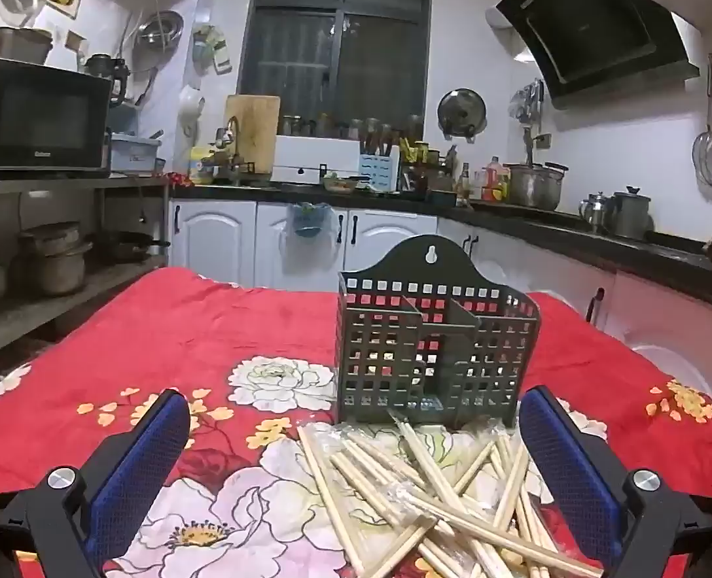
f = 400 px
Prompt: Please determine how far apart the point at <350, 28> and the point at <292, 72> are. Answer in meters. Number only.
Response: 0.476

Prompt: So how far away from us is the point at <249, 180> in this picture? Answer in meters. Number only.
Response: 2.152

Prompt: Point to a microwave, then give the depth in meters.
Response: <42, 116>, 0.679 meters

Prompt: Let me know the depth of the metal shelf at <55, 184>. Answer in meters. Number only.
Response: 0.810

